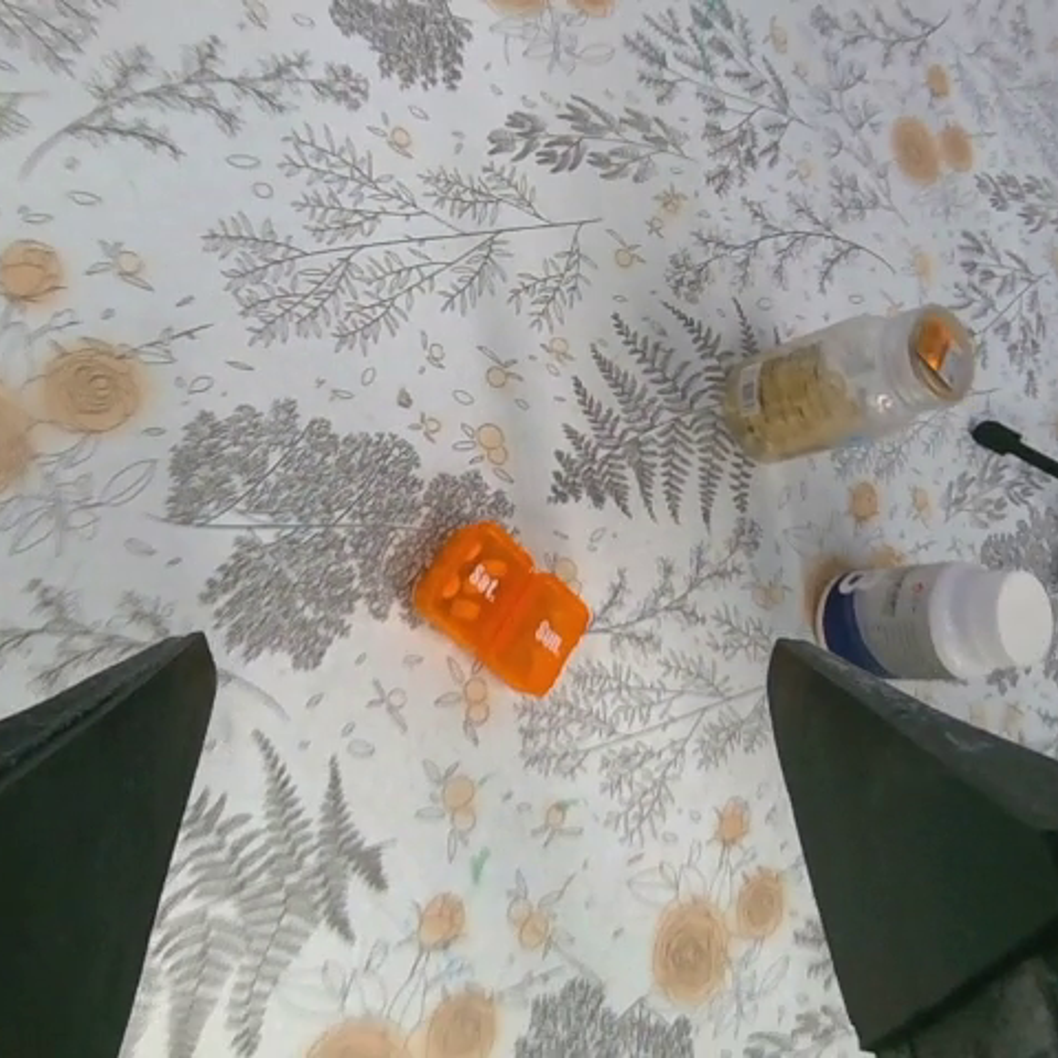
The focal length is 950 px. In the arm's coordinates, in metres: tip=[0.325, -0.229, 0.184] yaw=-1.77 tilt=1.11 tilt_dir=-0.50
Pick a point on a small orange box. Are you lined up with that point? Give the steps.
Small orange box: pixel (499, 605)
Going straight down, the gripper lands at: (204, 669)
Error right in the picture ≈ 0.094 m
Error up in the picture ≈ 0.023 m
Picture right, in the arm's axes = (cos(yaw), sin(yaw)) = (cos(-1.77), sin(-1.77)) = (-0.198, -0.980)
Picture up, in the arm's axes = (-sin(yaw), cos(yaw)) = (0.980, -0.198)
Move = error right × picture right + error up × picture up = 0.094 × (-0.198, -0.980) + 0.023 × (0.980, -0.198) = (0.004, -0.097) m
New position = tip + move = (0.325, -0.229) + (0.004, -0.097) = (0.329, -0.326) m
Length of the move = √(0.004² + (-0.097)²) = 0.097 m
Lined up (within 0.02 m)? 0.097 ≥ 0.02, so no
